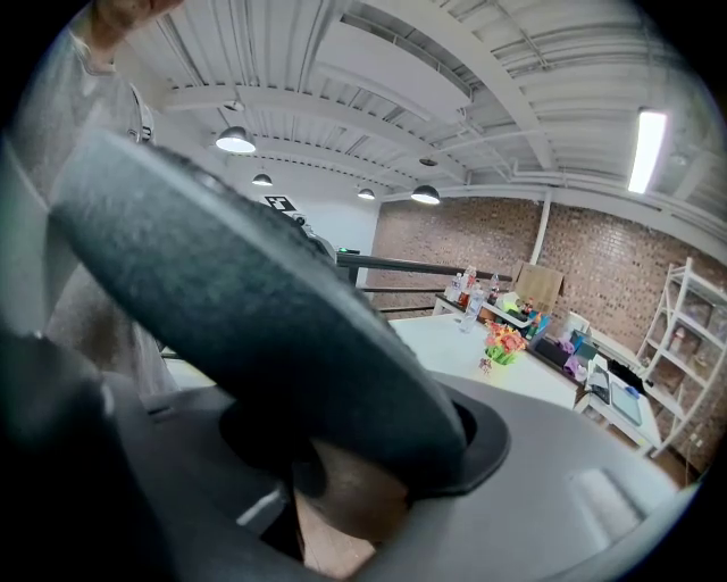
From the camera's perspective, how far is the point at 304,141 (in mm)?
3079

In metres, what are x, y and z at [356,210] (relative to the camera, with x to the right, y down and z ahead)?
(-0.337, -2.779, 5.970)

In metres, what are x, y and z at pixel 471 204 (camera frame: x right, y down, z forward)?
(2.276, -1.769, 3.118)

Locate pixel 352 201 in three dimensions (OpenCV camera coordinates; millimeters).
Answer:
(-452, -3050, 5776)

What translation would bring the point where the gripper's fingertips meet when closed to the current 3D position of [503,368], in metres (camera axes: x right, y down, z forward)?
(0.568, 0.280, 0.439)

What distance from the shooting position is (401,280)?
528.3cm

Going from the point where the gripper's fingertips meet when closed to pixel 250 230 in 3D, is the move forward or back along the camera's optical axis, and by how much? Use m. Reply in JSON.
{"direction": "back", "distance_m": 0.045}

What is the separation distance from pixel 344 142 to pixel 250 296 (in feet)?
14.098

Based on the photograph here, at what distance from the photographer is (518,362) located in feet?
1.940

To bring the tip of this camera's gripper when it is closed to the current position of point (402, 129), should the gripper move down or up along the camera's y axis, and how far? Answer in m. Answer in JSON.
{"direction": "up", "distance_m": 2.615}

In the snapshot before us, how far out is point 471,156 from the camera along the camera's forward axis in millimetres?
2421

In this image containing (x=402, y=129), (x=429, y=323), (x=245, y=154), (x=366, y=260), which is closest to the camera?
(x=429, y=323)

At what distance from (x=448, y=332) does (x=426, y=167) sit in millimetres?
4281

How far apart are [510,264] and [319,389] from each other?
3.561 m

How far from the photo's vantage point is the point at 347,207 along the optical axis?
18.992ft

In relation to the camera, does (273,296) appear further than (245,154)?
No

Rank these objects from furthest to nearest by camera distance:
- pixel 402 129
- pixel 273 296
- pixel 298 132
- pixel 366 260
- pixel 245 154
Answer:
pixel 245 154 > pixel 298 132 > pixel 402 129 > pixel 366 260 > pixel 273 296

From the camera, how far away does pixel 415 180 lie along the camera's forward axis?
461.7 cm

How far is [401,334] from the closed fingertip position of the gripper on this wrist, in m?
0.665

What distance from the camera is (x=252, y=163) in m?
4.004

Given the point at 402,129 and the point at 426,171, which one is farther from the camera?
the point at 426,171

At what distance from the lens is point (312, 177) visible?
4.939m

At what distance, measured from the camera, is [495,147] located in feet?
5.665

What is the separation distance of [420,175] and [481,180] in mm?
1756

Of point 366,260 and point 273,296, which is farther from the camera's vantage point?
point 366,260

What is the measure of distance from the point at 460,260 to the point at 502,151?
7.355ft

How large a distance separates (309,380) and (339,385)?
0.052 feet
